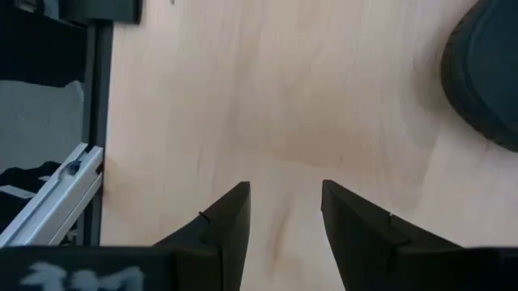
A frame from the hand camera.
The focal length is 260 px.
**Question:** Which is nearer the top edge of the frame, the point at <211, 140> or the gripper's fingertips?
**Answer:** The point at <211, 140>.

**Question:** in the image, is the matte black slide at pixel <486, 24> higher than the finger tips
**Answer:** Yes.

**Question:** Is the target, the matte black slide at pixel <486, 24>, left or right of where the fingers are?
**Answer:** right

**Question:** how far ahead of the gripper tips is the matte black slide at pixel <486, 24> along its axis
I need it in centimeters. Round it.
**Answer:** About 2 cm.

